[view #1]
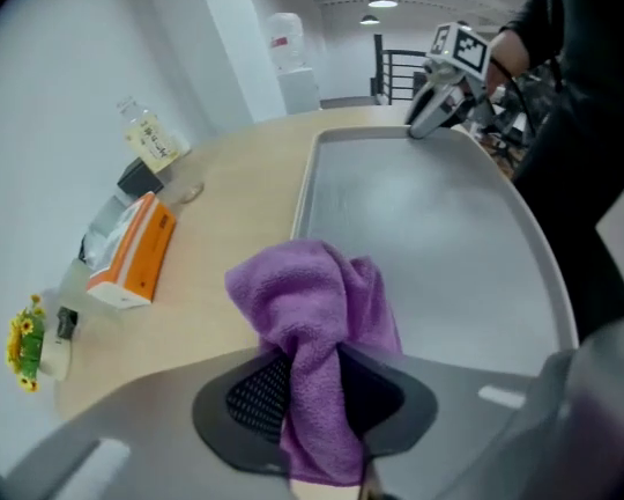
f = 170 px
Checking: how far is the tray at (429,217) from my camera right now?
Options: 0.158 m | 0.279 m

0.158 m

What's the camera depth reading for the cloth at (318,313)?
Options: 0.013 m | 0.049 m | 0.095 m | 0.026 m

0.095 m

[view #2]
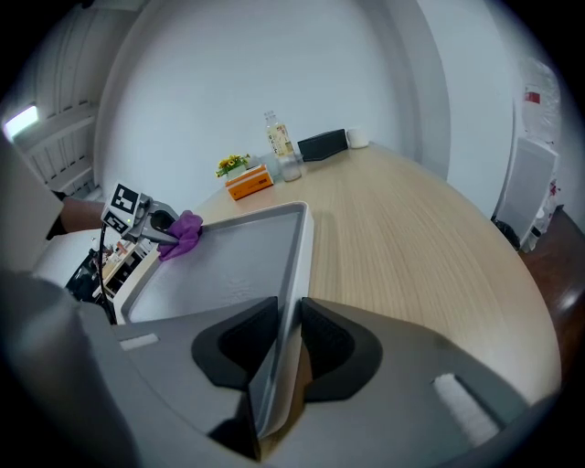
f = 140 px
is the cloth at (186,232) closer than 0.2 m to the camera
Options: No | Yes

No

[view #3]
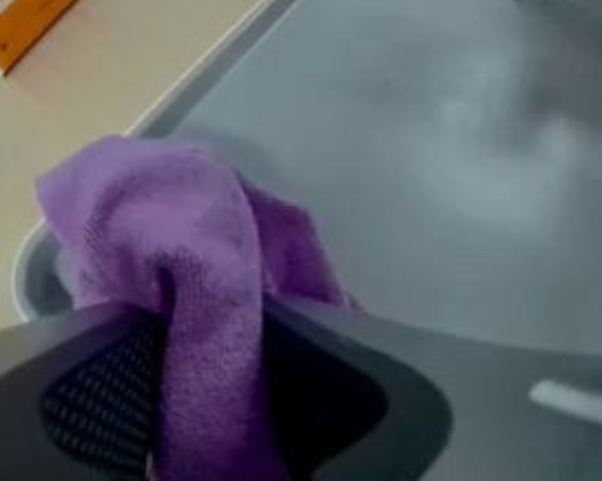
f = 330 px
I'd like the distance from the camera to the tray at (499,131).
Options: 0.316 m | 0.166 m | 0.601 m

0.166 m

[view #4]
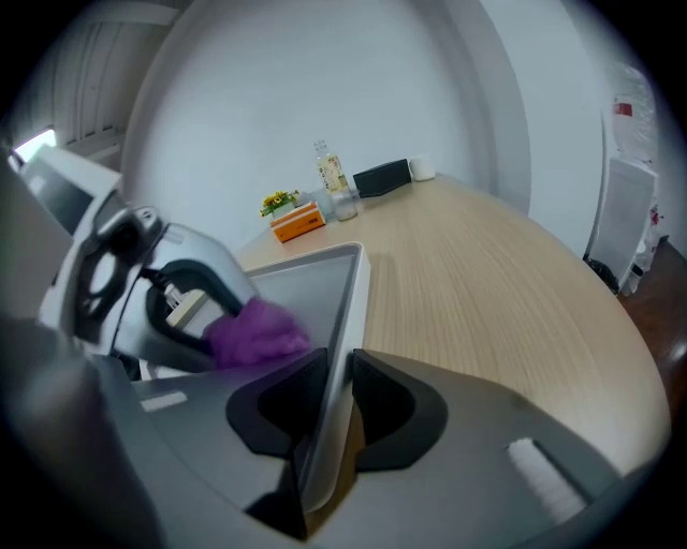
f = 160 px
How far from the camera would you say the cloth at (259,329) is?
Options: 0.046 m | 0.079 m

0.079 m

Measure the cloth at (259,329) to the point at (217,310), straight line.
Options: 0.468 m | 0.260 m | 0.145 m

0.260 m

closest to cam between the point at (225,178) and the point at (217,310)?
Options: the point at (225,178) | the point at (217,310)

the point at (217,310)

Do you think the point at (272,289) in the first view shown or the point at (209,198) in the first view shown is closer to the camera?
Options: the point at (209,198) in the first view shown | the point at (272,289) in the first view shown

the point at (272,289) in the first view shown

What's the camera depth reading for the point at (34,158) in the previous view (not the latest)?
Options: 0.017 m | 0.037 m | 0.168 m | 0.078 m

0.168 m

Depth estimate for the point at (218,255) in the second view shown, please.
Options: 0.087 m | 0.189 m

0.189 m

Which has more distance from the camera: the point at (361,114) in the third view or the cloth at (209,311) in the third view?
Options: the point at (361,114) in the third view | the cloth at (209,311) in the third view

the point at (361,114) in the third view

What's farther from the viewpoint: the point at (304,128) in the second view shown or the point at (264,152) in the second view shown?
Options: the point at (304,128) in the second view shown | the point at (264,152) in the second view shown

the point at (264,152) in the second view shown

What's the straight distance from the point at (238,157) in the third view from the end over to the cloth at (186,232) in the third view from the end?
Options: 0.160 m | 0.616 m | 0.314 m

0.616 m

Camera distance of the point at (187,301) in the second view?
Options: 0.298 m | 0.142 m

0.142 m

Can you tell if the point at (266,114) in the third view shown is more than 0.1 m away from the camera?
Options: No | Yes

Yes

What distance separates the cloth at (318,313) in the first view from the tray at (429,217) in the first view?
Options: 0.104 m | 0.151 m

0.151 m

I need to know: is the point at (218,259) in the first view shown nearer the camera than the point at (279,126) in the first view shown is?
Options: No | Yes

Yes

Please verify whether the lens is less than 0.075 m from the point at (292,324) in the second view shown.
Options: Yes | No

No

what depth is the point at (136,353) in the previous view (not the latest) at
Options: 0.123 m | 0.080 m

0.080 m

